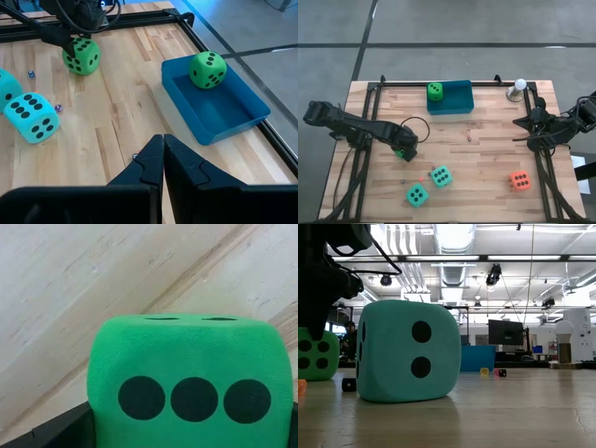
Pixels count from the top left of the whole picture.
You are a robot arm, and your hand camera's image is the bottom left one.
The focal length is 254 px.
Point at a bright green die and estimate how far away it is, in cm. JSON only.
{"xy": [189, 416], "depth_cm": 9.1}
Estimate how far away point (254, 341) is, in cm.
8.6
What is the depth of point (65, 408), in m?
0.178
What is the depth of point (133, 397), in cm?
9.0
